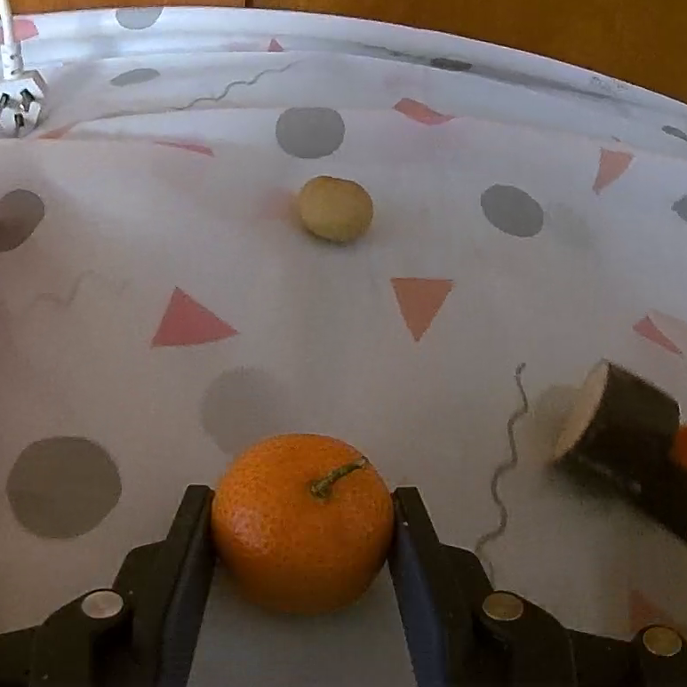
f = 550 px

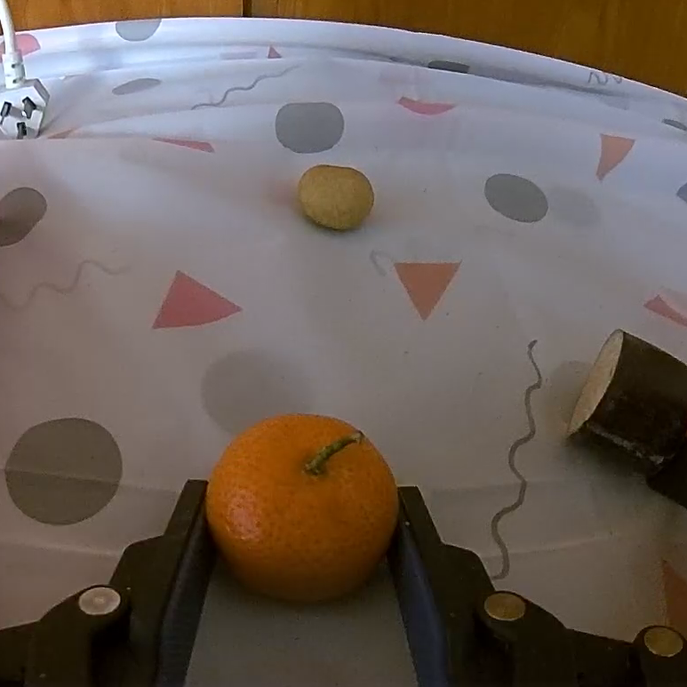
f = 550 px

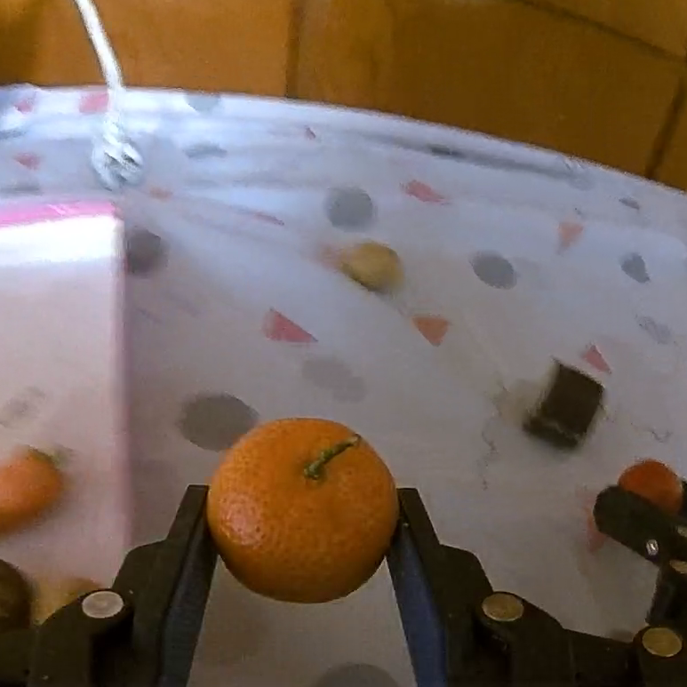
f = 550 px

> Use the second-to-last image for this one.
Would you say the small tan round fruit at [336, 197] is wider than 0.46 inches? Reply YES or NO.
YES
